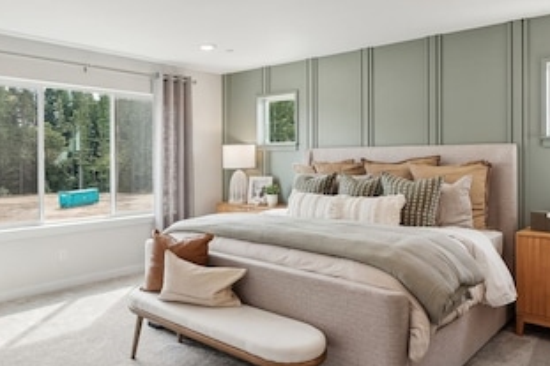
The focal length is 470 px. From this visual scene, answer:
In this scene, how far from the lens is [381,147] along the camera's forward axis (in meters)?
4.67

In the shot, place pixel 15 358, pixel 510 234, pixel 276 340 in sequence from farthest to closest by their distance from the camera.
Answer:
pixel 510 234
pixel 15 358
pixel 276 340

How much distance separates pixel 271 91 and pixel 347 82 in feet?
3.36

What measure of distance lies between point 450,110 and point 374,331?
2617mm

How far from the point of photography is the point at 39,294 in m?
4.28

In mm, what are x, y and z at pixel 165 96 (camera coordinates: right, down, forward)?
(-1264, -991, 5187)

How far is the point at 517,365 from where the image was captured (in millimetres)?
3097

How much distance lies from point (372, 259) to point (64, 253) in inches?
131

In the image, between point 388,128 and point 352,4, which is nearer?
point 352,4

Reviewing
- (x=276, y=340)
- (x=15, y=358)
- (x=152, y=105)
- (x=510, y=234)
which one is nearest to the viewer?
(x=276, y=340)

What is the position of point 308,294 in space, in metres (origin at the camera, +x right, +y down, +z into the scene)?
(0.16, 0.59, 2.58)

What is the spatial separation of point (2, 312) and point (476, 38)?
15.1 feet

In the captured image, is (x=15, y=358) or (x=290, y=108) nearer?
(x=15, y=358)

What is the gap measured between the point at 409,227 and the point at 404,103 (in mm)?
1491

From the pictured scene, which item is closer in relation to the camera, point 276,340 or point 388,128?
point 276,340

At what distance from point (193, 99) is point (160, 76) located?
628 millimetres

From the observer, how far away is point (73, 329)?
343cm

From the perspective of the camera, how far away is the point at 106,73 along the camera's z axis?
187 inches

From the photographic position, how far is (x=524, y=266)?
3.61 metres

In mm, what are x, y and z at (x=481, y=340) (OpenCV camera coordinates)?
(1335, 1023, 3273)

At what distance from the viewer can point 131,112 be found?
5.19 m

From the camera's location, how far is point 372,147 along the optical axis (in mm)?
4741

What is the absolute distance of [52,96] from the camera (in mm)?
4412
